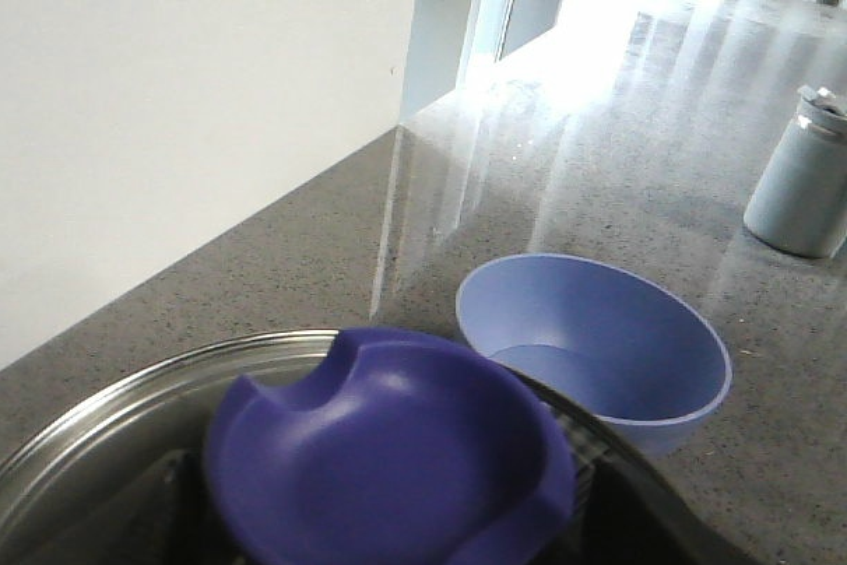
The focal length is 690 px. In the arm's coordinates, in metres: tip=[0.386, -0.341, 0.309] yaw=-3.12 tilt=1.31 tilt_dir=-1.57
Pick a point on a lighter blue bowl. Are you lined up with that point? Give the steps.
Lighter blue bowl: at (575, 322)
Spot straight below the gripper: (396, 514)
Offset right in the picture ~ 0.134 m
Offset up in the picture ~ 0.281 m
Picture right, in the arm's axes = (cos(yaw), sin(yaw)) = (cos(-3.12), sin(-3.12)) = (-1.000, -0.022)
Picture up, in the arm's axes = (-sin(yaw), cos(yaw)) = (0.022, -1.000)
Move = offset right * picture right + offset up * picture up = 0.134 * (-1.000, -0.022) + 0.281 * (0.022, -1.000) = (-0.128, -0.284) m
Goal = tip + move = (0.386, -0.341) + (-0.128, -0.284) = (0.258, -0.625) m
Length of the move = sqrt((-0.128)**2 + (-0.284)**2) = 0.312 m
Lined up (within 0.02 m)? 0.312 >= 0.02, so no
